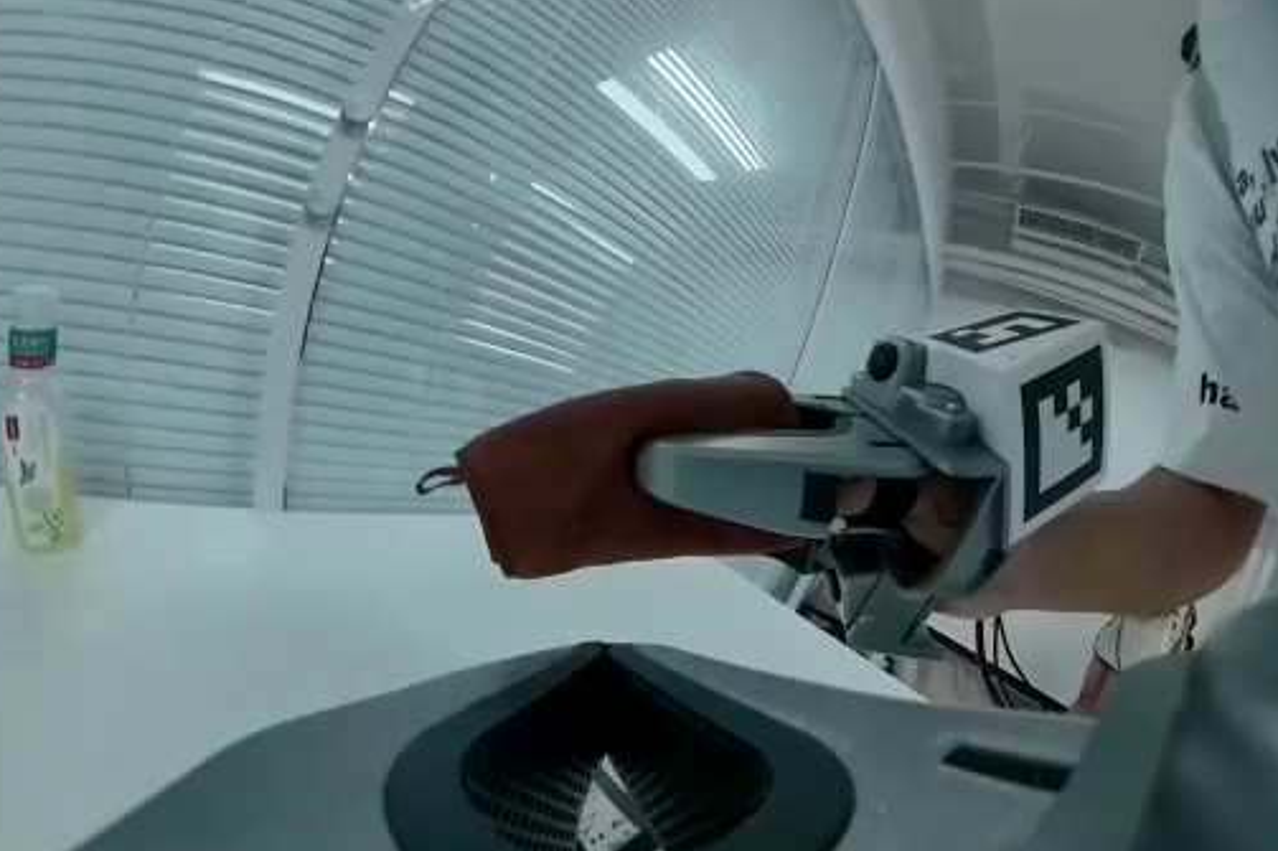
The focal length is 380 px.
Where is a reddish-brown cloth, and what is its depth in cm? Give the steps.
Location: (557, 496)
Endpoints: (602, 395), (620, 562)
Size in pixels = sqrt((620 - 602)^2 + (562 - 395)^2) = 168 px
Physical size: about 6.7 cm
Depth = focal length * physical size / size in pixels = 380 * 6.7 / 168 = 15.2 cm
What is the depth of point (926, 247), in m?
1.694
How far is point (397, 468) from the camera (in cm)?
45.5
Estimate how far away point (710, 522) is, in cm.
15.5
